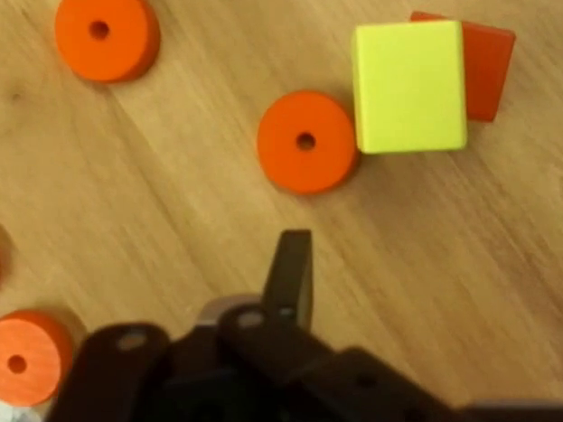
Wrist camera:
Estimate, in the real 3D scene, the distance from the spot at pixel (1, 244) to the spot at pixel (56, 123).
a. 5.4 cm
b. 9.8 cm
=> a. 5.4 cm
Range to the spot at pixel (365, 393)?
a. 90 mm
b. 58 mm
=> a. 90 mm
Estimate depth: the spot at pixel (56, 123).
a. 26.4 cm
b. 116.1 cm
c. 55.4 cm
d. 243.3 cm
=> a. 26.4 cm
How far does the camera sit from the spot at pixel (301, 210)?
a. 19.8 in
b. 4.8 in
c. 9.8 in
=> c. 9.8 in
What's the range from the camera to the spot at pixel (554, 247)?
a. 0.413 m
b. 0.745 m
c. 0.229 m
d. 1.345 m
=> c. 0.229 m
